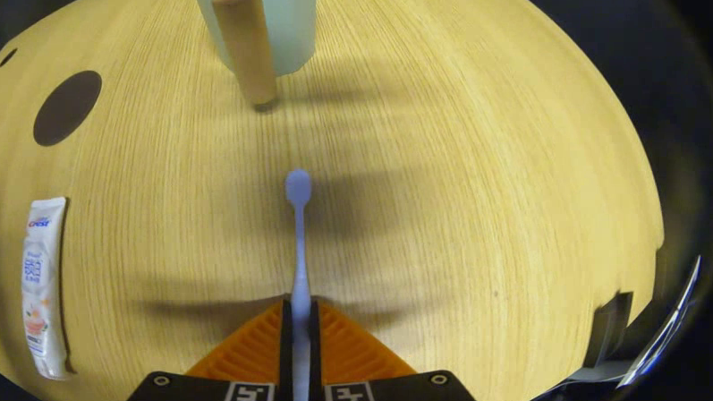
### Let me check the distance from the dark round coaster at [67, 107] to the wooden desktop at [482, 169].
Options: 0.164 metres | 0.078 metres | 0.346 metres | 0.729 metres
0.346 metres

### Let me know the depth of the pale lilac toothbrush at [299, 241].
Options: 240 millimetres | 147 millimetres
147 millimetres

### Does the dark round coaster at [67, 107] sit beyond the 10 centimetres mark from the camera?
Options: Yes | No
Yes

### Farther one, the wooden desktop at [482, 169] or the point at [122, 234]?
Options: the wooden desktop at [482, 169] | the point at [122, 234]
the wooden desktop at [482, 169]

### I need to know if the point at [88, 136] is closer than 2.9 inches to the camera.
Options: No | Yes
No

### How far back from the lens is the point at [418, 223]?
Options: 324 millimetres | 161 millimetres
161 millimetres

